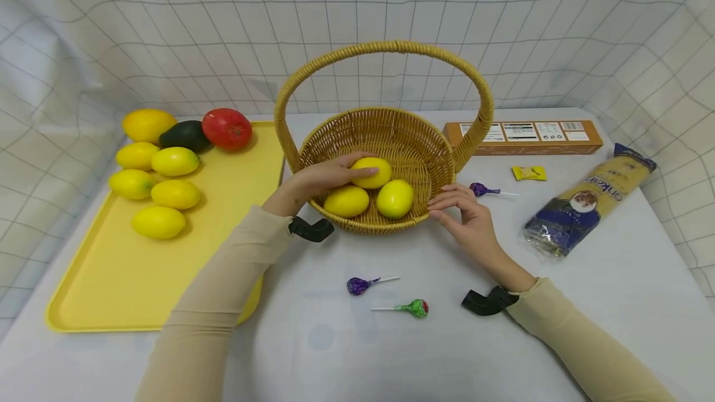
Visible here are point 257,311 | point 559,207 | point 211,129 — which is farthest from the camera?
point 211,129

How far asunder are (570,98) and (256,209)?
677mm

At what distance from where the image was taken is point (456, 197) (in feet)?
1.194

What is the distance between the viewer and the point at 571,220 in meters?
0.415

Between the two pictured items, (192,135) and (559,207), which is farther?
(192,135)

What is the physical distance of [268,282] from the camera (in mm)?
409

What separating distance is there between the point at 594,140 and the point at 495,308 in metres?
0.400

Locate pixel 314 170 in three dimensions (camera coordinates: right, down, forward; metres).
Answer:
(-0.075, -0.047, 0.366)

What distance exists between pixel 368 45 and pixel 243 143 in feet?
1.214

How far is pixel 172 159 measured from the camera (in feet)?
1.541

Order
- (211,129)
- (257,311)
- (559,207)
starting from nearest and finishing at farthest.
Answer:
(257,311), (559,207), (211,129)

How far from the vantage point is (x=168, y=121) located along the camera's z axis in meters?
0.505

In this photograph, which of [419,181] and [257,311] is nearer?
[257,311]

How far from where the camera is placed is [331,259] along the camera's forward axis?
1.392 feet

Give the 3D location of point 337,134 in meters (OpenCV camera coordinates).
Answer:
(-0.059, -0.137, 0.497)

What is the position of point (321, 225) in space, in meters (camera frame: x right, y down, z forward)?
(-0.066, 0.037, 0.372)

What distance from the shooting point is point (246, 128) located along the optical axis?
50.4 cm

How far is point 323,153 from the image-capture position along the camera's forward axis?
0.495m

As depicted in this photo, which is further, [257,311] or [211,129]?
[211,129]

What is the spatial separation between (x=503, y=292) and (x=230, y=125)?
53.4 centimetres

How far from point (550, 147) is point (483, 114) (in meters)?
0.290

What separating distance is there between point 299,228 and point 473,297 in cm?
26.1

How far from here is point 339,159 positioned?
1.302ft
